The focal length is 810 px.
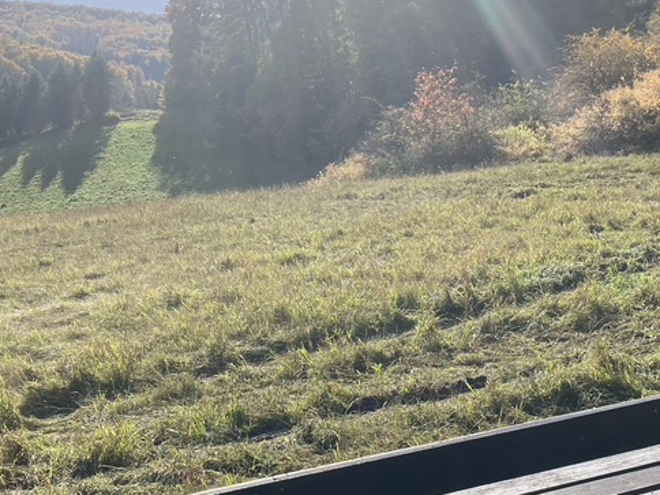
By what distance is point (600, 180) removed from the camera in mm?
14971

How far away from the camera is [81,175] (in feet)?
169

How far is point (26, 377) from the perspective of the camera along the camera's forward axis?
22.9 feet

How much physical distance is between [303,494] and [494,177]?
50.0 ft

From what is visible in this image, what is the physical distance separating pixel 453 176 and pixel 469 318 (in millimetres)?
11354

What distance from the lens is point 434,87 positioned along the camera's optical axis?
35.8 meters

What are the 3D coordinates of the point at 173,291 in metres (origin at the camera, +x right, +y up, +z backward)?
(-1.84, -0.54, -9.79)

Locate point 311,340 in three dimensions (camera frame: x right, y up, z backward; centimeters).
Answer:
(-16, -86, -742)

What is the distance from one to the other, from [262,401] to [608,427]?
3.55 m

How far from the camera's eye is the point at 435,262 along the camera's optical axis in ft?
31.4

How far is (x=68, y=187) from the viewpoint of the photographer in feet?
161

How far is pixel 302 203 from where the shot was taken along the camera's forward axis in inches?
695

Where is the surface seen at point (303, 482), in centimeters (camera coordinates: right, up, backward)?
(-8, -72, -244)

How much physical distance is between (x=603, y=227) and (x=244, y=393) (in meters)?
6.23

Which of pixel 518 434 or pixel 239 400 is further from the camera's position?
pixel 239 400

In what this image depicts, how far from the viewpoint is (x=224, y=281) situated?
9916mm

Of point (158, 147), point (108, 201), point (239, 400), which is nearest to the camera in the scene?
point (239, 400)

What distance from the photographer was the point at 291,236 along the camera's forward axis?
13.1 metres

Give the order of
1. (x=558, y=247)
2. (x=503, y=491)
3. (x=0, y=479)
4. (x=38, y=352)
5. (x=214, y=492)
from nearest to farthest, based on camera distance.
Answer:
1. (x=214, y=492)
2. (x=503, y=491)
3. (x=0, y=479)
4. (x=38, y=352)
5. (x=558, y=247)

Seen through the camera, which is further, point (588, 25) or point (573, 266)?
point (588, 25)

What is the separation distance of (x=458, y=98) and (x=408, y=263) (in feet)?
81.6

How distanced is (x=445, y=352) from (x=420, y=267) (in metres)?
2.53

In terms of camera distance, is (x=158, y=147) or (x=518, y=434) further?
(x=158, y=147)
